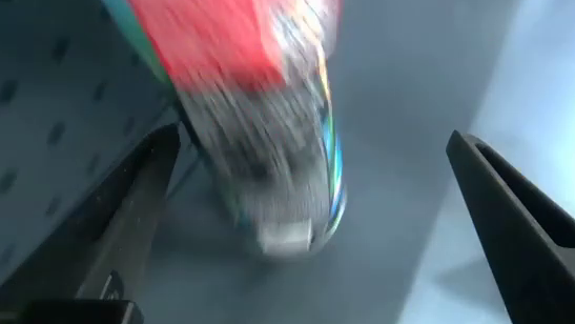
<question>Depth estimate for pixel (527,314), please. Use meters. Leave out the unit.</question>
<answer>0.08</answer>
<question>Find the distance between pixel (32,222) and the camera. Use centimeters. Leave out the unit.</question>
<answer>14</answer>
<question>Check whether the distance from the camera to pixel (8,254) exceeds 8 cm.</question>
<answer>yes</answer>
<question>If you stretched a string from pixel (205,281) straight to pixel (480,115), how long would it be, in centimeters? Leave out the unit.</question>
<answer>21</answer>
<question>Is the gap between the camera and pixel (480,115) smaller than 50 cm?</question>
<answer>yes</answer>
